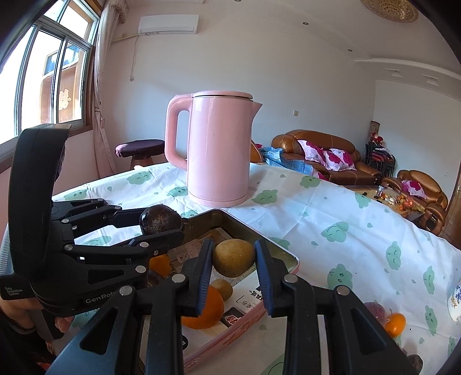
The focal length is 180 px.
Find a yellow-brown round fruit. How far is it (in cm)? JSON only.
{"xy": [234, 255], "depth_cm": 10.3}
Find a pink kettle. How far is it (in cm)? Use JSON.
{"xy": [216, 166], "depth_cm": 33.4}
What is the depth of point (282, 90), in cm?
231.1
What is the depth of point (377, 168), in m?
2.73
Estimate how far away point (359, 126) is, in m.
3.00
